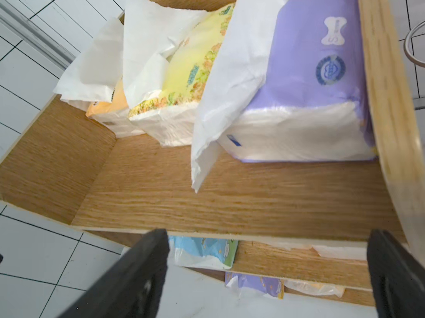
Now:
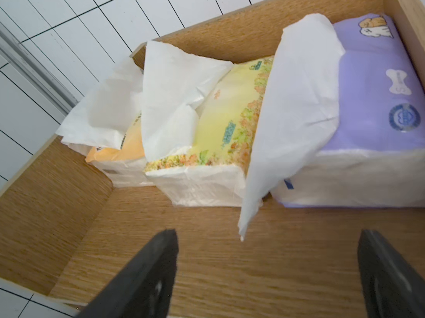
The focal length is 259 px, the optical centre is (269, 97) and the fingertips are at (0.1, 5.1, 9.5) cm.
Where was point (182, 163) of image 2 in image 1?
[156, 106]
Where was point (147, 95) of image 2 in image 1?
[127, 50]
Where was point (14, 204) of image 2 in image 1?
[27, 153]
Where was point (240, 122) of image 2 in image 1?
[203, 63]
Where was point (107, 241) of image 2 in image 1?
[112, 181]
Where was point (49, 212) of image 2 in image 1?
[60, 159]
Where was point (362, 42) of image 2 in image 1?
out of view
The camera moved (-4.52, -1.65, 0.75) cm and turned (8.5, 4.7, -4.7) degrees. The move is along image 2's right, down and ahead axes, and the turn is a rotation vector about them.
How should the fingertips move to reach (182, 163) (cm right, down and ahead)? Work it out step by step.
Match in image 1: (156, 106)
Lens distortion: small
Without the rotation = (156, 106) rotated by (-8.5, -4.7, 4.7) degrees = (126, 135)
Parallax in x = 126 - 182 = -56 px
Pixels from centre = 126 - 269 = -143 px
Depth = (focal length × move right - pixels from centre × move ahead) / parallax = (259 × (-4.52) - (-143) × 0.75) / (-56) = (-1170.68 - (-107.25)) / (-56) = -1063.43 / (-56) = 19.0 cm
Right of the camera ≈ -6.4 cm
Down from the camera ≈ 4.5 cm
From the fingertips = (right, down, depth) - fingertips = (-6.4, 4.5, 19.0) - (0.1, 5.1, 9.5) = (-6.5, -0.6, 9.5) cm
Between the fingers? no
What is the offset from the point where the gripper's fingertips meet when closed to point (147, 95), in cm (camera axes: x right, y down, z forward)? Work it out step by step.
Match in image 1: (127, 50)
Lens distortion: small
Without the rotation = (127, 50) rotated by (-8.5, -4.7, 4.7) degrees = (104, 75)
Parallax in x = 104 - 147 = -43 px
Pixels from centre = 104 - 269 = -165 px
Depth = (focal length × move right - pixels from centre × move ahead) / parallax = (259 × (-4.52) - (-165) × 0.75) / (-43) = (-1170.68 - (-123.75)) / (-43) = -1046.93 / (-43) = 24.3 cm
Right of the camera = (x - centre x) × depth / focal length = (147 - 269) × 24.3 / 259 = -11.4 cm
Down from the camera = (y - centre y) × depth / focal length = (95 - 97) × 24.3 / 259 = -0.2 cm
From the fingertips = (right, down, depth) - fingertips = (-11.4, -0.2, 24.3) - (0.1, 5.1, 9.5) = (-11.5, -5.3, 14.8) cm
Between the fingers? no
